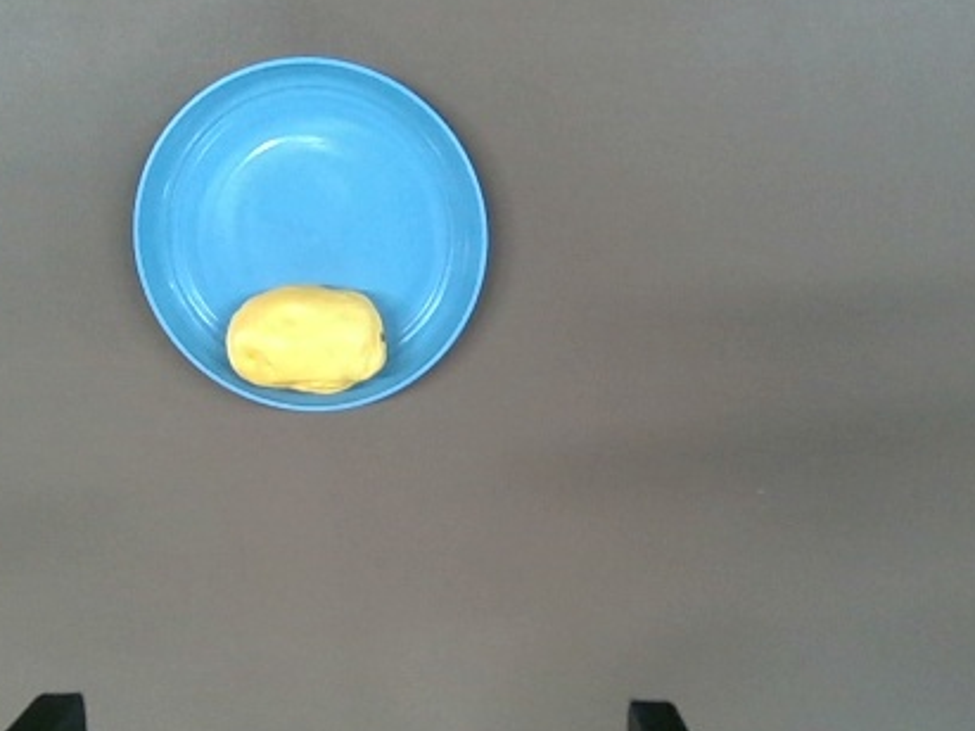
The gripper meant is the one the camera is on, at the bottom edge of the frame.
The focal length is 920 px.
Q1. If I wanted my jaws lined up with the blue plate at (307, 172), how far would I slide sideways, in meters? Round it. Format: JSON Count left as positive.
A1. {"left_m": 0.05}

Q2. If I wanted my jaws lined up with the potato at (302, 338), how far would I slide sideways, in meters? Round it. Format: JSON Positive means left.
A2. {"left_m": 0.05}

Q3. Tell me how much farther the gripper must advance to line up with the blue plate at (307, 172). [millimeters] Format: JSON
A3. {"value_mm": 380}

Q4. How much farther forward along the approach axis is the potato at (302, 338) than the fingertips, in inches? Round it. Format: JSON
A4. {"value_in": 14}

